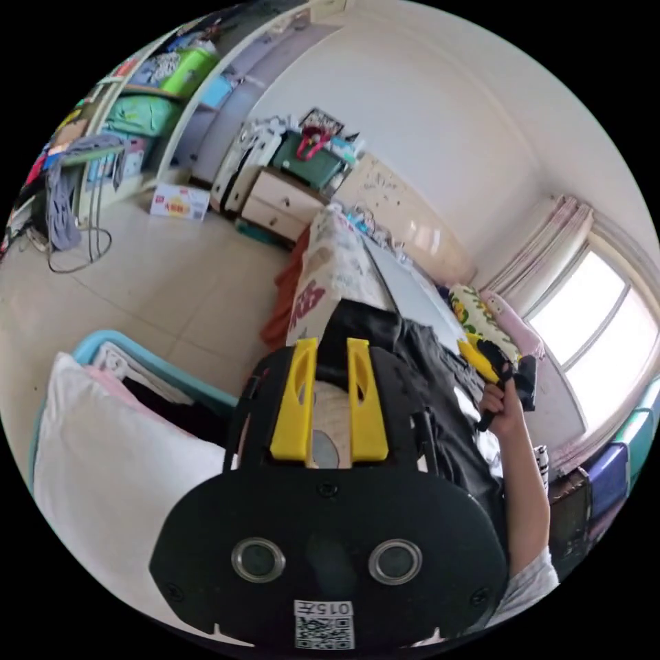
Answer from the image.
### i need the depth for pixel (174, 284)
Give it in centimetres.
approximately 74.2 centimetres

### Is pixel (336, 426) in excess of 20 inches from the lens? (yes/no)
no

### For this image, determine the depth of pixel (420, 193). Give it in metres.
approximately 1.706 metres

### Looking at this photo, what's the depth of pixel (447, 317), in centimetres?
approximately 123.2 centimetres

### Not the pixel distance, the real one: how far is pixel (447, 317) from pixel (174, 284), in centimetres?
approximately 168.2 centimetres

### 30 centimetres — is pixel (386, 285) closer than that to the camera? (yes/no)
no

